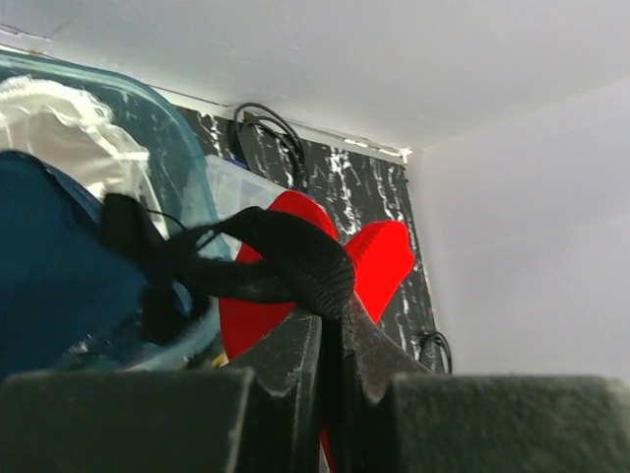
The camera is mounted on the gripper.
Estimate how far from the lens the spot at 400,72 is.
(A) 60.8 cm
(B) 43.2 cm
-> (A) 60.8 cm
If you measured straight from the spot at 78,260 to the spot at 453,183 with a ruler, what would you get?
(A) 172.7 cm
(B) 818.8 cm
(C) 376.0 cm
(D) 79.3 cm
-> (D) 79.3 cm
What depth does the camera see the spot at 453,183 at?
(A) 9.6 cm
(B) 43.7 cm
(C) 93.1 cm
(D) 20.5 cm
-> (C) 93.1 cm
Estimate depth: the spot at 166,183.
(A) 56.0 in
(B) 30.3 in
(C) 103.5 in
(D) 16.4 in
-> (D) 16.4 in
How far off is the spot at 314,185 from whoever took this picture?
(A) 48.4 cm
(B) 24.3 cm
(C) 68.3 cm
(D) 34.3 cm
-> (C) 68.3 cm
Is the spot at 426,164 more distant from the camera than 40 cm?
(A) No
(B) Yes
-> (B) Yes
